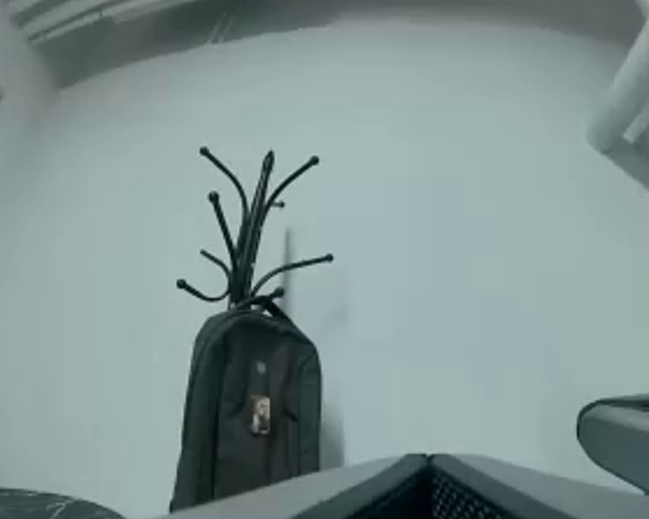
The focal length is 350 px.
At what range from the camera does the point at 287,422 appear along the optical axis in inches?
27.80

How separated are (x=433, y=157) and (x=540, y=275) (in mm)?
533

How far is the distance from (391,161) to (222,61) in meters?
1.04

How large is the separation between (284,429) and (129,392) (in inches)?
26.66

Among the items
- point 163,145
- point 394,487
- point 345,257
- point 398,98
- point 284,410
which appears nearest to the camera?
point 394,487

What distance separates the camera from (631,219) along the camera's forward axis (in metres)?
0.87

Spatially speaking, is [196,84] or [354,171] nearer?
[354,171]

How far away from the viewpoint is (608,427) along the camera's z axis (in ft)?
0.34

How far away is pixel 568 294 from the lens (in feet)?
2.77

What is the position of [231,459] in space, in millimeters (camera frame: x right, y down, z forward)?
(-177, 342, 575)

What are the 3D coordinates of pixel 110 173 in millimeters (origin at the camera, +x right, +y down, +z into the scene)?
(-934, -371, 1488)

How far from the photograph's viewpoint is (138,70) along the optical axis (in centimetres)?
177.6

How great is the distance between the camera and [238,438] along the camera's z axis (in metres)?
0.60

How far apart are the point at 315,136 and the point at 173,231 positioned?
60.2 centimetres

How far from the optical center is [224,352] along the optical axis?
0.63 meters

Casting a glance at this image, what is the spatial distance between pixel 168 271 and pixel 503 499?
127.8 centimetres

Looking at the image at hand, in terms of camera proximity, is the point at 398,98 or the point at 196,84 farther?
the point at 196,84

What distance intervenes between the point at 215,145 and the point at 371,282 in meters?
0.84

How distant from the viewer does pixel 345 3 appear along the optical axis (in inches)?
63.13

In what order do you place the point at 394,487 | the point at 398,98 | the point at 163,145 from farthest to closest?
1. the point at 163,145
2. the point at 398,98
3. the point at 394,487

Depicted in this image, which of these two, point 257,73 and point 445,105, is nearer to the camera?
point 445,105

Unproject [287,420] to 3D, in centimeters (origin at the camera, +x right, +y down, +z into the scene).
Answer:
(-8.9, 33.2, 70.7)

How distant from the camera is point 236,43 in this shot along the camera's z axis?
1646 millimetres
